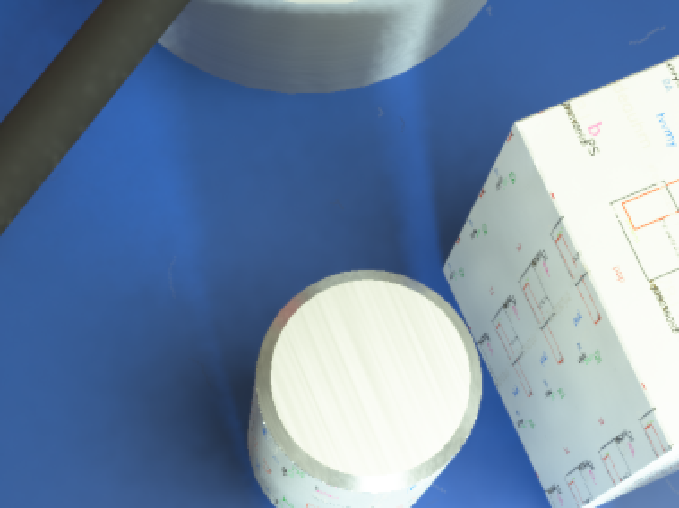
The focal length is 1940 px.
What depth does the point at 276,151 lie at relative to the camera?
0.704 meters

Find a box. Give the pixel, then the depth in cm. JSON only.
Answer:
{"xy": [654, 278], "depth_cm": 52.4}

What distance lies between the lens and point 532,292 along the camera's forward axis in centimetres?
58.6

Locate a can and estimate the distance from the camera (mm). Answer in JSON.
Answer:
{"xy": [360, 399], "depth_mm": 559}

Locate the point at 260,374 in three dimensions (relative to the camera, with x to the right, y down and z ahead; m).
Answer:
(-0.023, 0.035, 0.562)

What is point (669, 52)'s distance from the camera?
723mm

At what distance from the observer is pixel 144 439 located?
674 mm

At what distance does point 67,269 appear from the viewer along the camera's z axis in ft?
2.256

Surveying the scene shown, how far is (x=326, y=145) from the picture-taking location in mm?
706

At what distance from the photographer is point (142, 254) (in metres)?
0.691

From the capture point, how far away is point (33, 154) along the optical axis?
1.919ft
